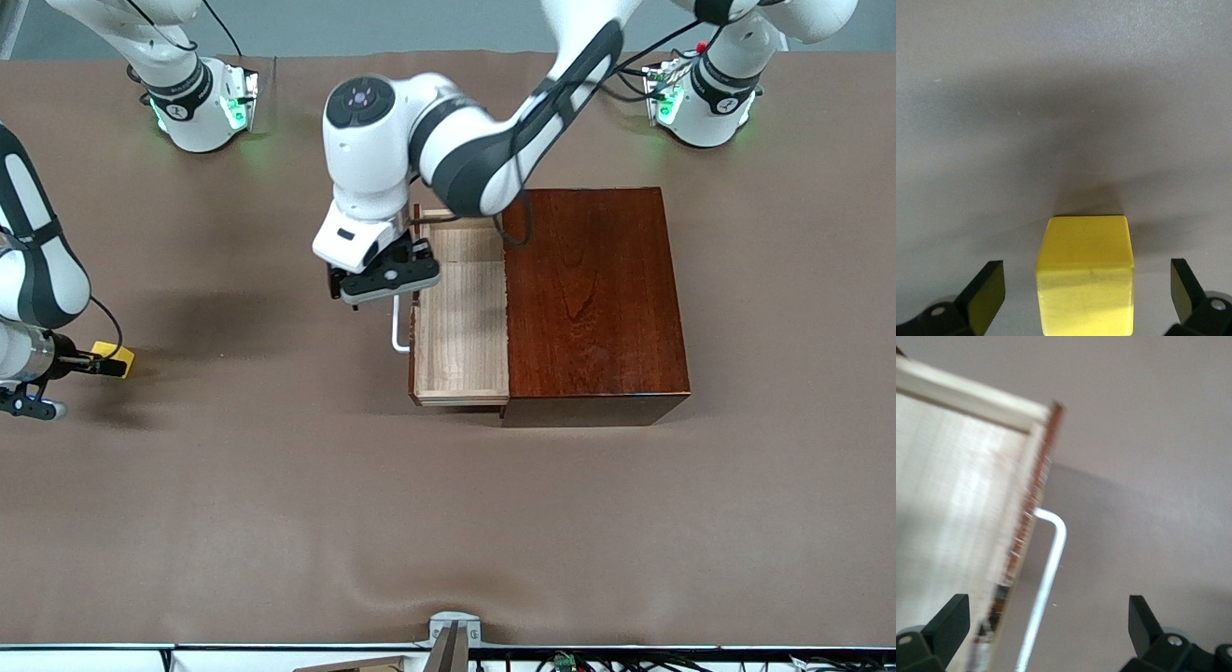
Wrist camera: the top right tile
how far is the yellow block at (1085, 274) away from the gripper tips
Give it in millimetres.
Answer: 26 mm
